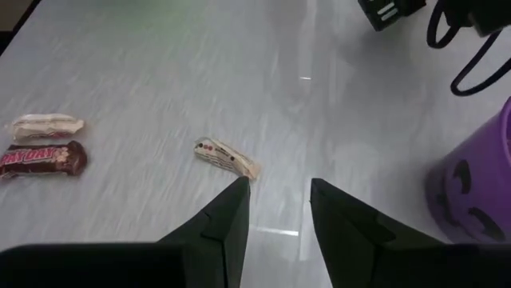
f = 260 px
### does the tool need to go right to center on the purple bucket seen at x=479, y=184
Yes.

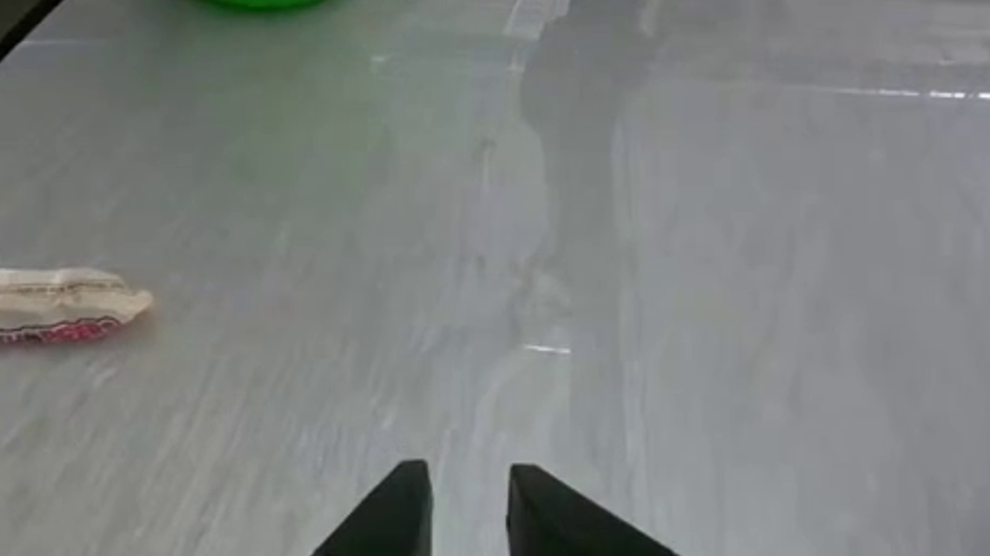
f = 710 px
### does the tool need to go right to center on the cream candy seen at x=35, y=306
No.

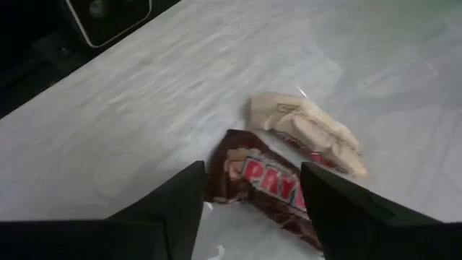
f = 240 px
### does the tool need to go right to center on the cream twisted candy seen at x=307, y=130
Yes.

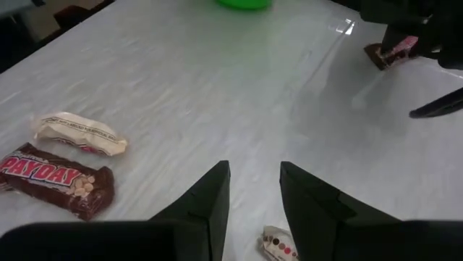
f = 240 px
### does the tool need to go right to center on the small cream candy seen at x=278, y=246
Yes.

